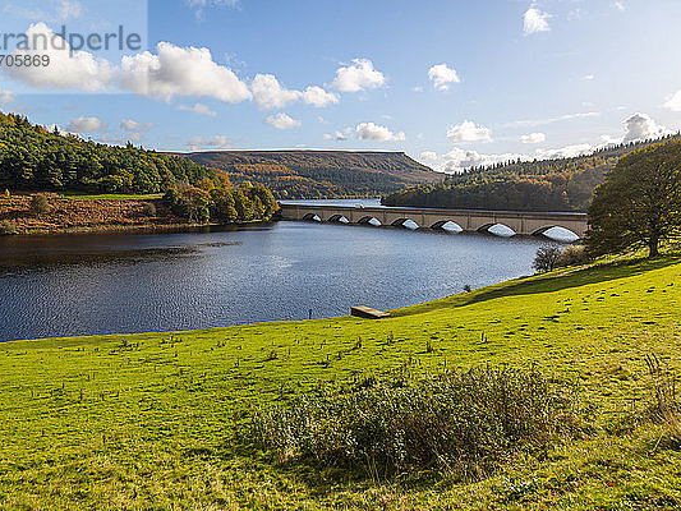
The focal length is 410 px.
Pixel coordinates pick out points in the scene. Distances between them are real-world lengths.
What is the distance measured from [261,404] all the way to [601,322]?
1677cm

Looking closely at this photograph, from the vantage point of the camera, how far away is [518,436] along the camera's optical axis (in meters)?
9.35

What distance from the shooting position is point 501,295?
121 feet

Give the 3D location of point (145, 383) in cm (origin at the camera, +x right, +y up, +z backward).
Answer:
(-771, -507, -1619)

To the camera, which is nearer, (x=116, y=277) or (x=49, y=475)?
(x=49, y=475)

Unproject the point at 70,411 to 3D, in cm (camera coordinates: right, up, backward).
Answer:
(-871, -507, -1327)

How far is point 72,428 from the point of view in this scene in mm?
11974

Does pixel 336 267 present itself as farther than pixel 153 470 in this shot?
Yes

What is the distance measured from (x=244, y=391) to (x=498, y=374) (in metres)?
8.47

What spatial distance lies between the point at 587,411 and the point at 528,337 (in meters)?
9.03

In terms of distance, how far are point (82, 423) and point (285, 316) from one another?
1046 inches

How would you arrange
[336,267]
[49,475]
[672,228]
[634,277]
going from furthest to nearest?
[336,267] > [672,228] > [634,277] > [49,475]

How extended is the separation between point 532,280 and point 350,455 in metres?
40.2

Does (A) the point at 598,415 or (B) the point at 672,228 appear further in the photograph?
(B) the point at 672,228

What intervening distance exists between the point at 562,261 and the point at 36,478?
195 feet

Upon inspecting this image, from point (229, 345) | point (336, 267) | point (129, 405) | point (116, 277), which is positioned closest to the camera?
point (129, 405)

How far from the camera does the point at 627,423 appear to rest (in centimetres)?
931

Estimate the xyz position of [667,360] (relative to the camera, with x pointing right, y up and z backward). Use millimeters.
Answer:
(10363, -3351, -13102)

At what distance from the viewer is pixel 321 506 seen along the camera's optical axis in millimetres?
8080

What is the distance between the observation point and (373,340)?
21.7 meters

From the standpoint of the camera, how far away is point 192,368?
18.5m

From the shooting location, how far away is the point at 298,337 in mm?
24703

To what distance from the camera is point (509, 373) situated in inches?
470
